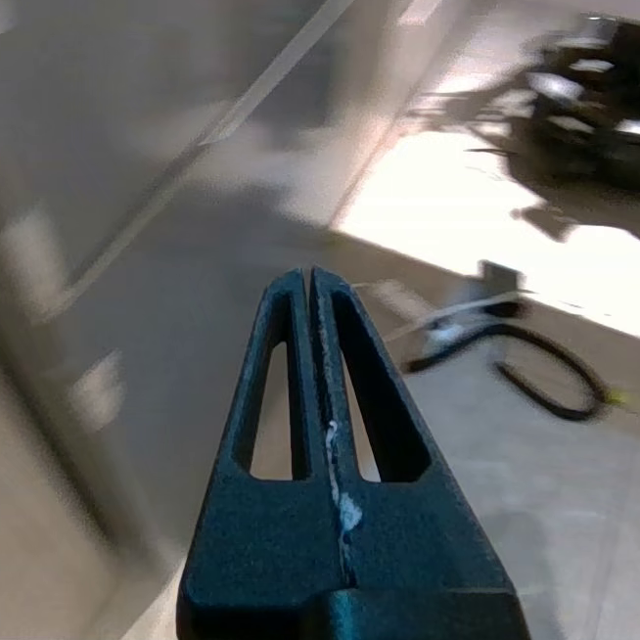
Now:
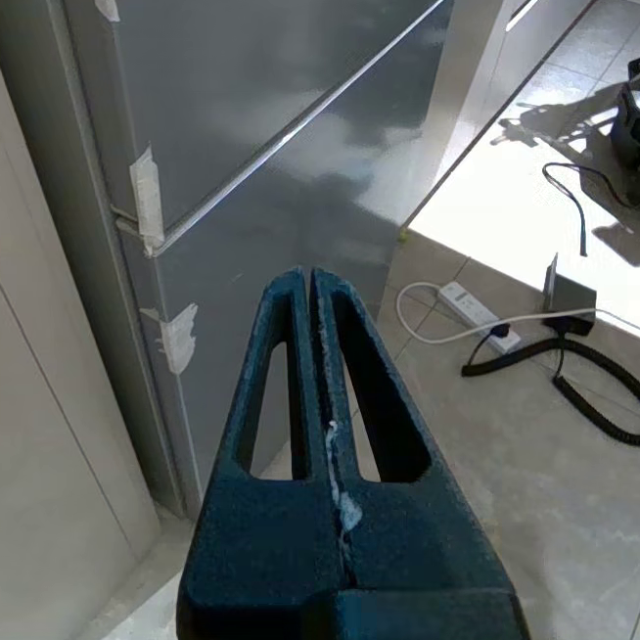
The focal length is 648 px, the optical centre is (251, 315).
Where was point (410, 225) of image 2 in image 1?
[336, 226]
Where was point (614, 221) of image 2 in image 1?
[536, 201]
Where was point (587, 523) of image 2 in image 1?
[542, 505]
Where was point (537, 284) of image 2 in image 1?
[469, 271]
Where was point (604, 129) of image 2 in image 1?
[519, 111]
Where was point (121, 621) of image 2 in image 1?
out of view
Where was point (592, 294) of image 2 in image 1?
[524, 276]
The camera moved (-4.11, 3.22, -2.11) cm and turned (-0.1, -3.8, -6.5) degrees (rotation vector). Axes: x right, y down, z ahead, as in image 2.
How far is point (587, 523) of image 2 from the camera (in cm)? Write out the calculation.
In image 1: (542, 505)
Lens distortion: small
Corrected for the turn = (542, 505) rotated by (0.1, 3.8, 6.5) degrees = (571, 545)
Shift in y = 545 - 523 = 22 px
Pixels from centre = 545 - 315 = 230 px
Depth = (focal length * move down - pixels from centre * move ahead) / shift = (648 * 3.22 - 230 * (-2.11)) / 22 = (2086.56 - (-485.3)) / 22 = 2571.86 / 22 = 116.9 cm
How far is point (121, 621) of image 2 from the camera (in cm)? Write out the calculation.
In image 1: out of view, so can't triangulate
Estimated depth ~ 105.6 cm
